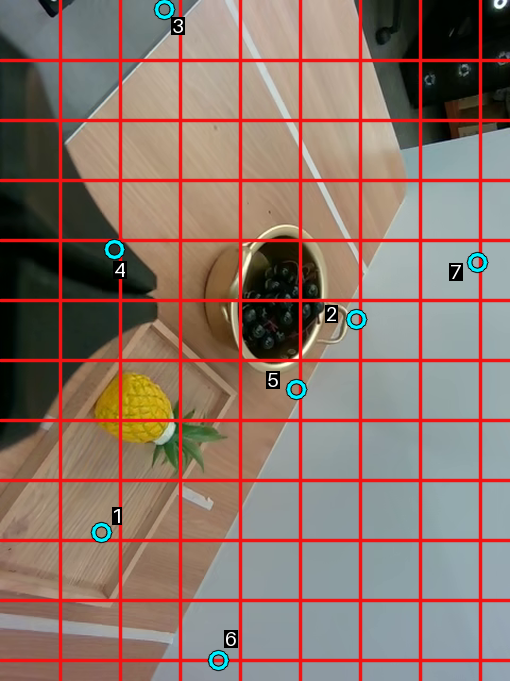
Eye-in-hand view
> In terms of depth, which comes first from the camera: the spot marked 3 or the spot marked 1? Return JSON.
{"result": "spot marked 1"}
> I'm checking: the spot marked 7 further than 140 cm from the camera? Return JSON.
{"result": false}
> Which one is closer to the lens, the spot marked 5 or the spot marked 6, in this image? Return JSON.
{"result": "spot marked 6"}
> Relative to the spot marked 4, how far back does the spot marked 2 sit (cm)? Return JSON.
{"result_cm": 57.6}
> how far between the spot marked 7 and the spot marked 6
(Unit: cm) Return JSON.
{"result_cm": 62.7}
